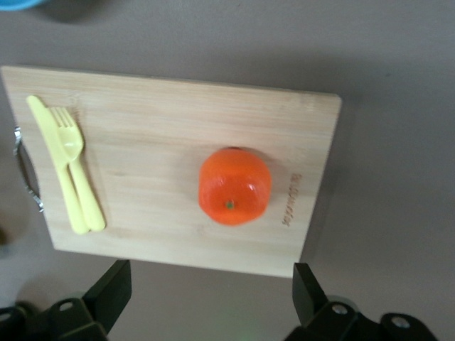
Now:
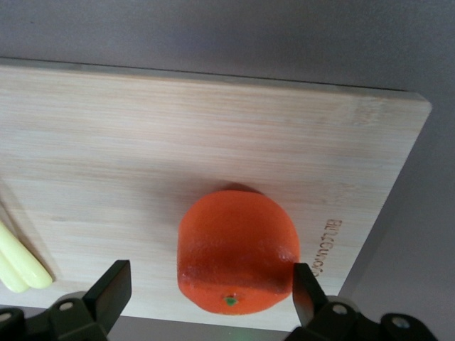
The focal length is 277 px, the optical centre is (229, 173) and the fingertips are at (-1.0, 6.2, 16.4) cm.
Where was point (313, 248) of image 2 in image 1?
[284, 196]
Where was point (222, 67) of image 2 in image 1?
[228, 78]
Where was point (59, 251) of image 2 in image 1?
[114, 201]
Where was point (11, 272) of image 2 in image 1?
[81, 215]
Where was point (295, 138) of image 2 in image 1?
[268, 118]
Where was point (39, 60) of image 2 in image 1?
[129, 73]
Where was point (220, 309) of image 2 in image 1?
[224, 215]
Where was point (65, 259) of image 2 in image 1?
[117, 208]
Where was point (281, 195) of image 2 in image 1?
[262, 155]
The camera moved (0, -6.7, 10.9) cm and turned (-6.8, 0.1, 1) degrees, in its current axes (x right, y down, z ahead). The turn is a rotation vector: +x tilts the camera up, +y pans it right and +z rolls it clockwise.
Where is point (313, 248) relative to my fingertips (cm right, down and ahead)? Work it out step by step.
In image 1: (284, 196)
Lens distortion: small
Without the rotation = (284, 196) rotated by (6.8, -0.1, -1) degrees = (283, 162)
Parallax in y = 162 - 248 = -86 px
Pixels from centre = 162 - 173 = -11 px
Depth = (focal length * move down - pixels from centre * move ahead) / parallax = (277 * (-6.7) - (-11) * 10.9) / (-86) = (-1855.9 - (-119.9)) / (-86) = -1736 / (-86) = 20.2 cm
Right of the camera = (x - centre x) * depth / focal length = (313 - 229) * 20.2 / 277 = 6.1 cm
Down from the camera = (y - centre y) * depth / focal length = (248 - 173) * 20.2 / 277 = 5.5 cm
Offset = (right, down, depth) - fingertips = (6.1, 5.5, 20.2) - (-1.0, 6.2, 16.4) = (7.1, -0.7, 3.8) cm
Would the fingertips close on that exact spot? no
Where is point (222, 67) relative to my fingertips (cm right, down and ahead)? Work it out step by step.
In image 1: (228, 78)
Lens distortion: small
Without the rotation = (228, 78) rotated by (6.8, -0.1, -1) degrees = (225, 40)
Parallax in y = 40 - 67 = -27 px
Pixels from centre = 40 - 173 = -133 px
Depth = (focal length * move down - pixels from centre * move ahead) / parallax = (277 * (-6.7) - (-133) * 10.9) / (-27) = (-1855.9 - (-1449.7)) / (-27) = -406.2 / (-27) = 15.0 cm
Right of the camera = (x - centre x) * depth / focal length = (222 - 229) * 15.0 / 277 = -0.4 cm
Down from the camera = (y - centre y) * depth / focal length = (67 - 173) * 15.0 / 277 = -5.7 cm
Offset = (right, down, depth) - fingertips = (-0.4, -5.7, 15.0) - (-1.0, 6.2, 16.4) = (0.6, -11.9, -1.4) cm
Would the fingertips close on that exact spot? no
